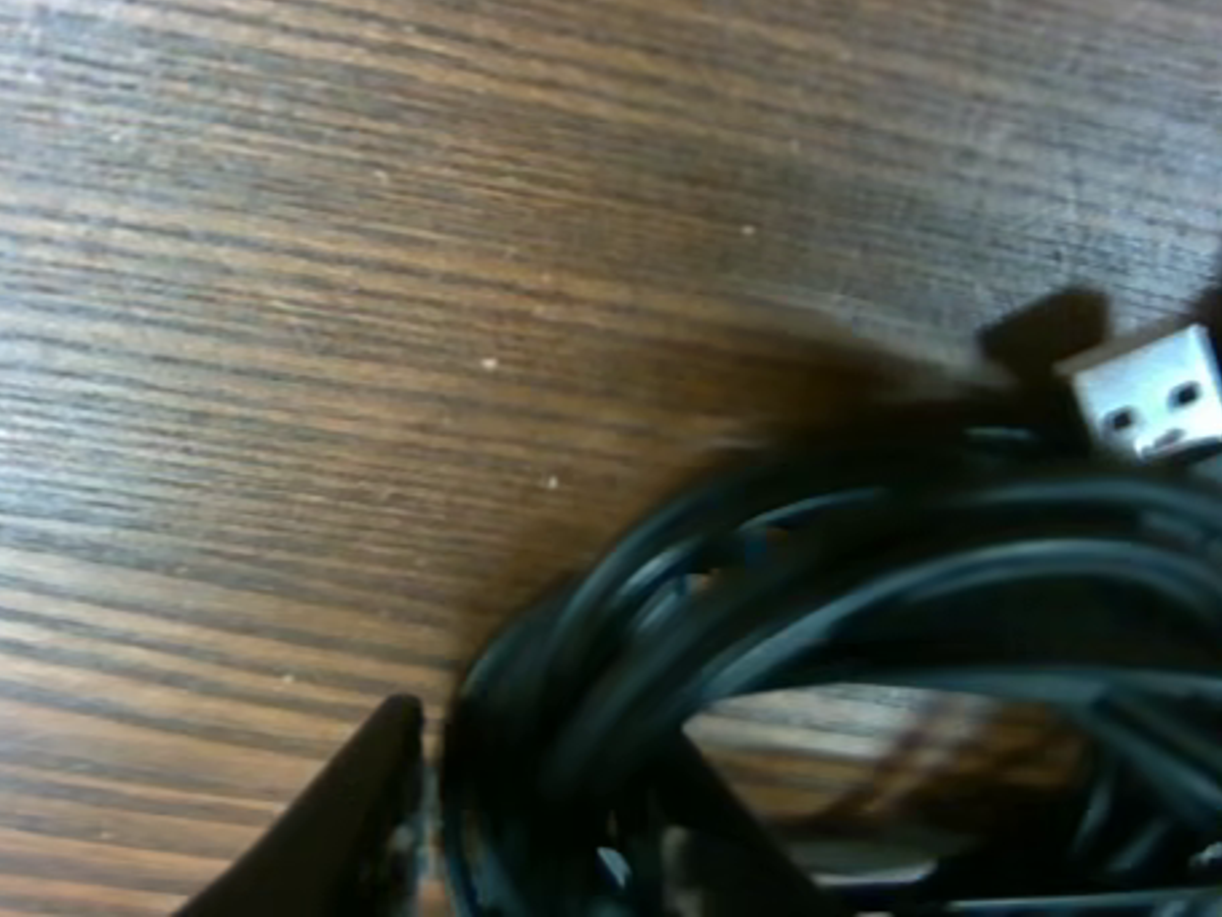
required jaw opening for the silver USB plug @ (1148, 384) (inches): 0.5
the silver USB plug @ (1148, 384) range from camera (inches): 3.4
